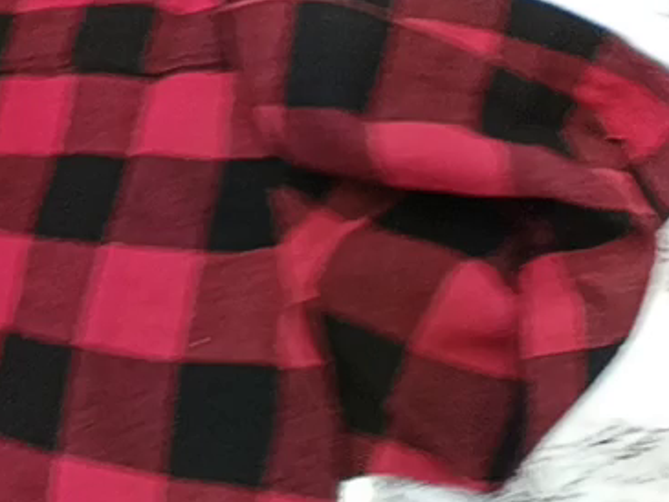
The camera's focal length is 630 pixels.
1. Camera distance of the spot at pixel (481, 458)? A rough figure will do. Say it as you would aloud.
Eighteen centimetres
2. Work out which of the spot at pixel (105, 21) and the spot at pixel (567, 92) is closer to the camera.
The spot at pixel (567, 92)
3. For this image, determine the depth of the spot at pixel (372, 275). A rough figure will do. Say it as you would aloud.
Twenty centimetres
